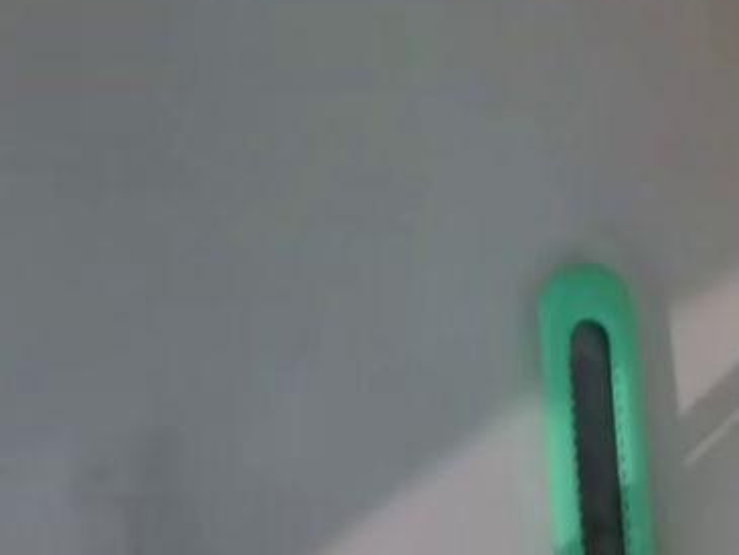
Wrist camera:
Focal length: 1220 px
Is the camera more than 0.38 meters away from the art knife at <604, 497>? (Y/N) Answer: N
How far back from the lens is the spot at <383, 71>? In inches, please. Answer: about 8 inches
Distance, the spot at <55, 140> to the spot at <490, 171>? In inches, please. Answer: about 3 inches
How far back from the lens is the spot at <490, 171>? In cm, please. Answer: about 21 centimeters
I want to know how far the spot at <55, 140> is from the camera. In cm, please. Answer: about 21 centimeters
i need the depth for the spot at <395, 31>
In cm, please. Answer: about 21 centimeters
